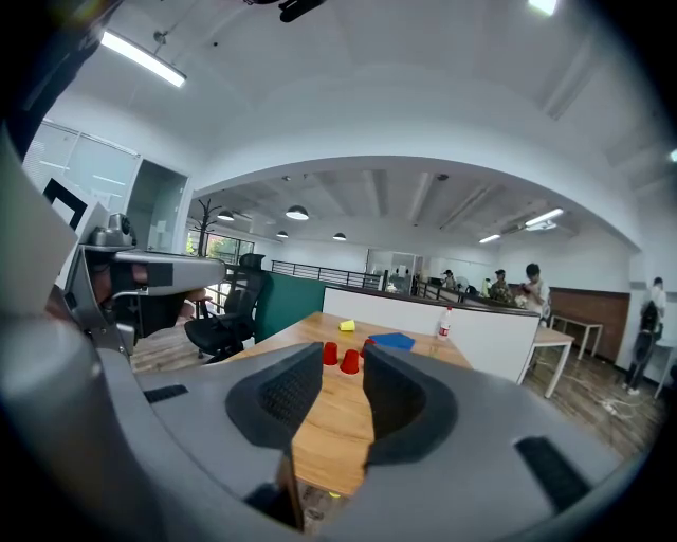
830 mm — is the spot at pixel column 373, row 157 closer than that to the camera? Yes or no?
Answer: no
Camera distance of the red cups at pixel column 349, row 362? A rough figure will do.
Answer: approximately 534 mm
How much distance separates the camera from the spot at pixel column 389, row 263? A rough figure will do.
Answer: approximately 5338 mm
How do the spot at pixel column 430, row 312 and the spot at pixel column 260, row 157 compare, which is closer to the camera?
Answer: the spot at pixel column 430, row 312
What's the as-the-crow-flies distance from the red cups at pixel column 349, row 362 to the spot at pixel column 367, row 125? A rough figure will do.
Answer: approximately 1868 mm
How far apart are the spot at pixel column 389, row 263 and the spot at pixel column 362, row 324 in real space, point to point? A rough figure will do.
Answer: approximately 4558 mm
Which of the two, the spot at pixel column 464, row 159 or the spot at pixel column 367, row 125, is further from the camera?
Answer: the spot at pixel column 367, row 125
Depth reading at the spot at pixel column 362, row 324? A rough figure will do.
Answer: approximately 1074 mm
